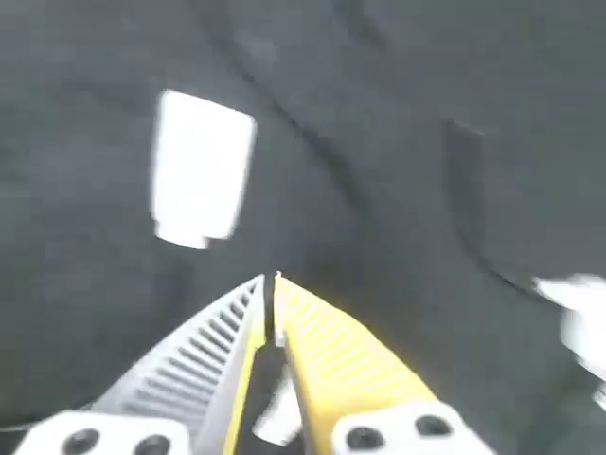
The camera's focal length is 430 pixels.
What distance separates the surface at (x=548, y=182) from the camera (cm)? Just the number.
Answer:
25
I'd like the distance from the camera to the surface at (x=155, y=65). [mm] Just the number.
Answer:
172
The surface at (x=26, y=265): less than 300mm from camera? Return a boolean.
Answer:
True
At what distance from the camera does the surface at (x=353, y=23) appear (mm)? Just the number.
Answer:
193
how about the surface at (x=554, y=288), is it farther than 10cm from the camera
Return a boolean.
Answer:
True
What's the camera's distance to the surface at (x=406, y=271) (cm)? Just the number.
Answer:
23
